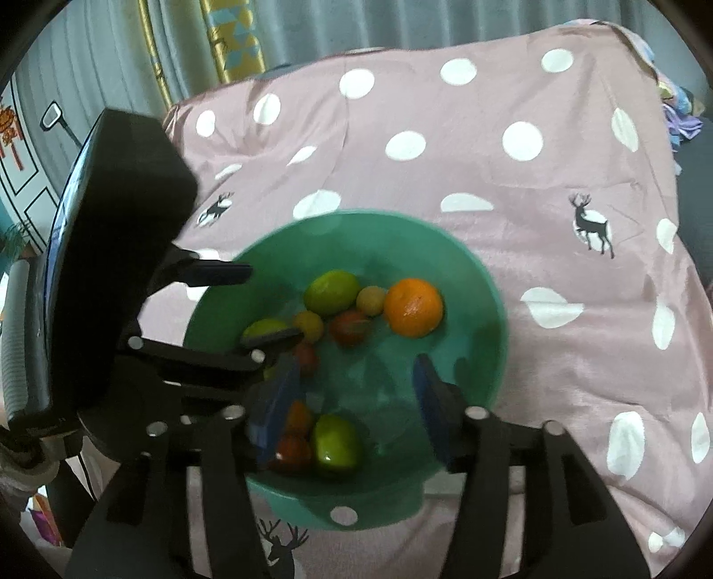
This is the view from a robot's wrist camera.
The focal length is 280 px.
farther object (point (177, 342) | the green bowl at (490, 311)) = point (177, 342)
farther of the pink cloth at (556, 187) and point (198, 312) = pink cloth at (556, 187)
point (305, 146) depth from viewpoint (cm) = 48.6
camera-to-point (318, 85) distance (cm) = 43.5
